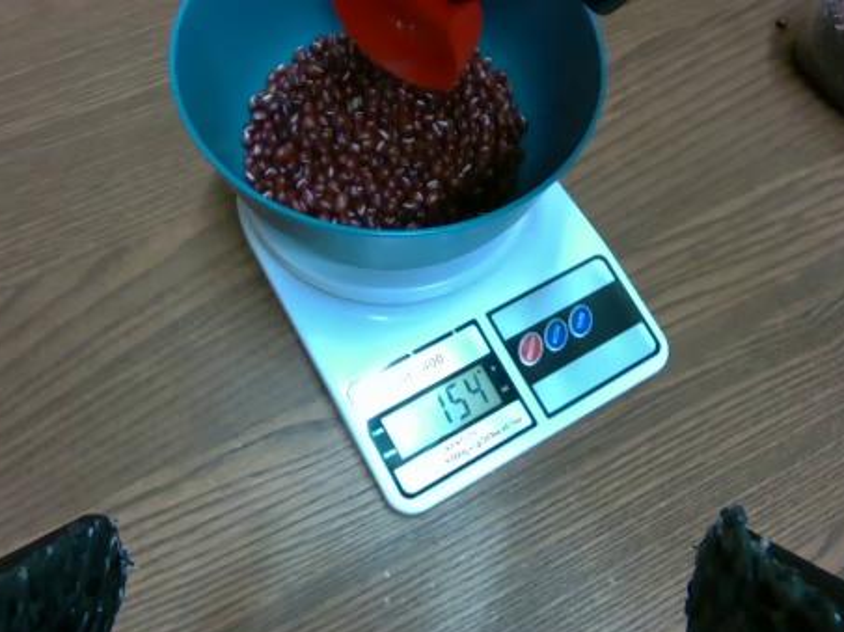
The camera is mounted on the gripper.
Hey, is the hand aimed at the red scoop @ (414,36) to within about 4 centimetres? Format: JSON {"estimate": false}
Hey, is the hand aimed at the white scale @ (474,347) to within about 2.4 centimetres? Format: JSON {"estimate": false}
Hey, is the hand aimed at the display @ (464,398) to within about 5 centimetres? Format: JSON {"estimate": false}
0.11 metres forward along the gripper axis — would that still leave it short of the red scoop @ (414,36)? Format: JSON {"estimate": true}
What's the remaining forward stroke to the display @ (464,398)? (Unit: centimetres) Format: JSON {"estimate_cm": 15.9}
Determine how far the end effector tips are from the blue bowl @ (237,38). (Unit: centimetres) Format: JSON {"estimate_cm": 24.3}
